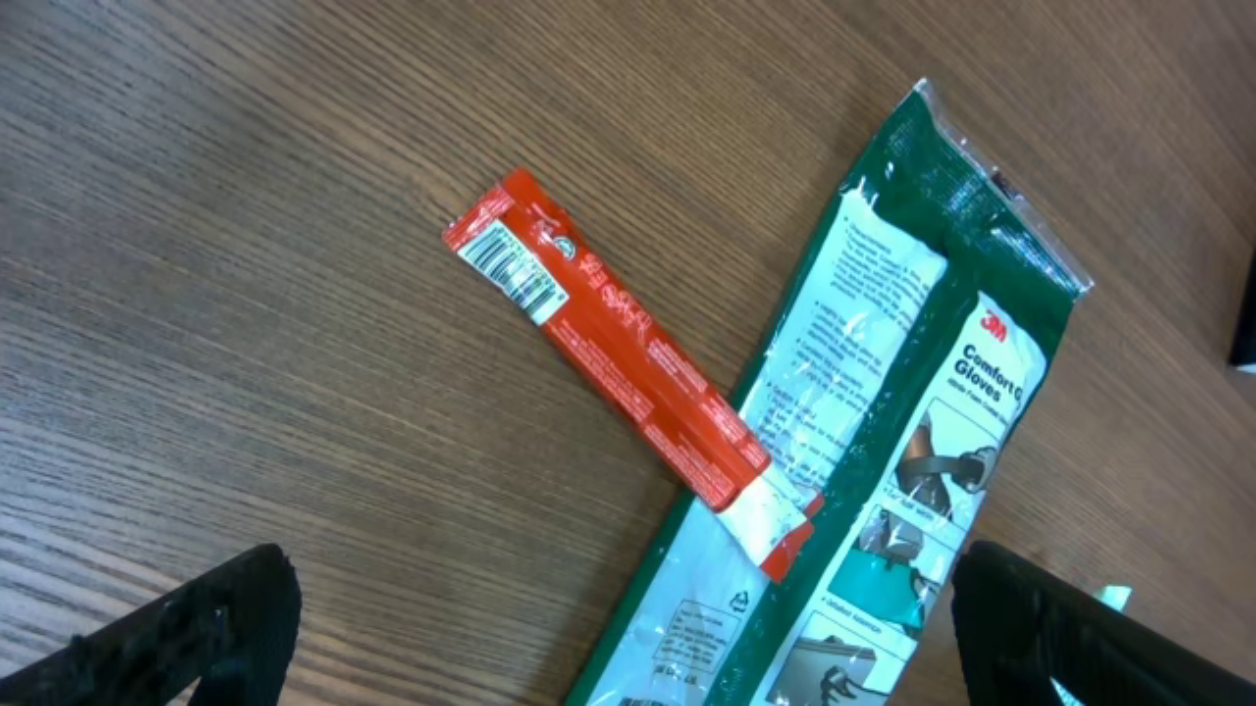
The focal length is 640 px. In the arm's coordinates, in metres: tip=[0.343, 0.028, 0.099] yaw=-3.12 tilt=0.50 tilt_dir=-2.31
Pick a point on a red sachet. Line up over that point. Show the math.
Red sachet: at (628, 363)
Where the gripper would land: (499, 426)
Gap right in the image ≈ 0.038 m
Gap up in the image ≈ 0.020 m
Image right, in the arm's axes = (cos(yaw), sin(yaw)) = (cos(-3.12), sin(-3.12)) = (-1.000, -0.022)
Image up, in the arm's axes = (-sin(yaw), cos(yaw)) = (0.022, -1.000)
Move = gap right × image right + gap up × image up = 0.038 × (-1.000, -0.022) + 0.020 × (0.022, -1.000) = (-0.038, -0.021) m
Goal = tip + move = (0.343, 0.028) + (-0.038, -0.021) = (0.305, 0.007) m
Distance to move = √((-0.038)² + (-0.021)²) = 0.043 m
Lined up before the move (within 0.02 m)? 0.043 ≥ 0.02, so no
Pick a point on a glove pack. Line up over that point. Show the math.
Glove pack: at (884, 493)
Where the gripper would land: (499, 426)
Gap right in the image ≈ 0.140 m
Gap up in the image ≈ -0.032 m
Image right, in the arm's axes = (cos(yaw), sin(yaw)) = (cos(-3.12), sin(-3.12)) = (-1.000, -0.022)
Image up, in the arm's axes = (-sin(yaw), cos(yaw)) = (0.022, -1.000)
Move = gap right × image right + gap up × image up = 0.140 × (-1.000, -0.022) + (-0.032) × (0.022, -1.000) = (-0.141, 0.029) m
Goal = tip + move = (0.343, 0.028) + (-0.141, 0.029) = (0.202, 0.057) m
Distance to move = √((-0.141)² + 0.029²) = 0.144 m
Lined up before the move (within 0.02 m)? 0.144 ≥ 0.02, so no
